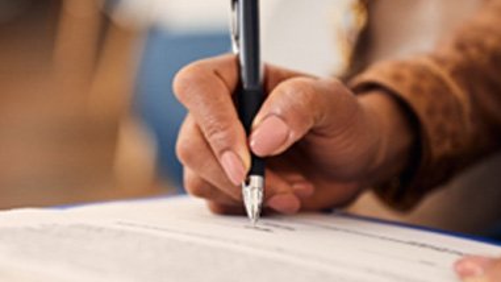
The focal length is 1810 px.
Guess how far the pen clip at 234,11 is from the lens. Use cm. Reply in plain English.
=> The pen clip at 234,11 appears at a camera distance of 94.4 centimetres.
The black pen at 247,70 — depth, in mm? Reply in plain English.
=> The distance between the lens and the black pen at 247,70 is 912 millimetres.
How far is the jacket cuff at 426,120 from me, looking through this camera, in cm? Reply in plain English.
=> The distance between the lens and the jacket cuff at 426,120 is 100.9 centimetres.
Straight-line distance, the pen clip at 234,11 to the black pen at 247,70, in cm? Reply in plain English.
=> The black pen at 247,70 lies at a distance from the pen clip at 234,11 of about 4.6 centimetres.
